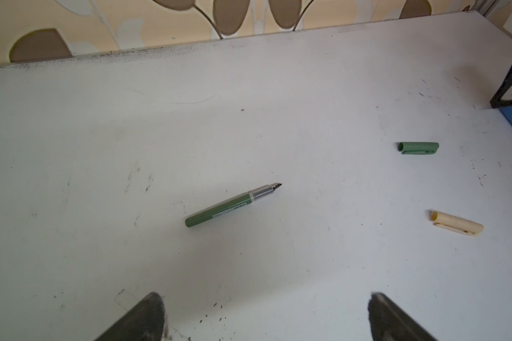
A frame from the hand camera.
If the stubby green cap at pixel column 418, row 148 were pushed directly toward the centre of the photo, which way would it move in the image, right or left?
Answer:
left
Sliding the stubby green cap at pixel column 418, row 148 straight sideways in the image until it meets the uncapped green plastic pen at pixel column 232, row 204, which direction would it travel: left or right?
Answer:
left
